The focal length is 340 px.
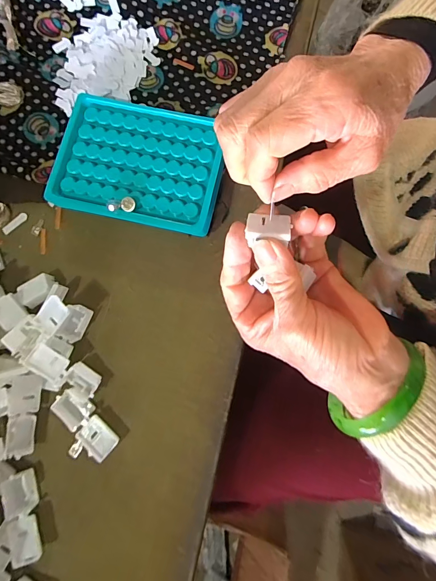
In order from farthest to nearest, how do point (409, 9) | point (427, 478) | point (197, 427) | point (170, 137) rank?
point (197, 427) > point (170, 137) > point (427, 478) > point (409, 9)

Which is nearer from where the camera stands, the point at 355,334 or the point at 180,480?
the point at 355,334

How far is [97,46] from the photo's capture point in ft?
0.946

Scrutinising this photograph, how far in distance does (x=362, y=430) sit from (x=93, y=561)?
0.220 metres

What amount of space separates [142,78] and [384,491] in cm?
37.9

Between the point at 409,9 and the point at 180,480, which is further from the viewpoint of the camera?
the point at 180,480

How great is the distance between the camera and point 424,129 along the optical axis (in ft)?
1.149

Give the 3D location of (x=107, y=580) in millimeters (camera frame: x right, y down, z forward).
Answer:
(-73, 195, 311)

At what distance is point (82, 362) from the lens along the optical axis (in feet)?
0.987

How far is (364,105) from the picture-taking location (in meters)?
0.145

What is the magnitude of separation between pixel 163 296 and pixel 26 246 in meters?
0.128

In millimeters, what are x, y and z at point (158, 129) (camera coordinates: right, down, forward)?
(-49, -139, 270)

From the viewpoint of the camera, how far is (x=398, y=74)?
0.161m

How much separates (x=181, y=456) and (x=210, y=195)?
0.200m

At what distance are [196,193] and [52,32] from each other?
21.3 cm

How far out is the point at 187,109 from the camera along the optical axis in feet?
0.934

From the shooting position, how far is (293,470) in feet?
1.137

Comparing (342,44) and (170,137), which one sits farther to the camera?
(342,44)

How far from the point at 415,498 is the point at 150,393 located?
0.195m

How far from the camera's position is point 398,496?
9.93 inches

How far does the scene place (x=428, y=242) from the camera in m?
0.268

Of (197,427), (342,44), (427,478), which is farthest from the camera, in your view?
(342,44)

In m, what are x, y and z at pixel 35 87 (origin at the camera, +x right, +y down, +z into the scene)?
(-0.165, -0.190, 0.299)
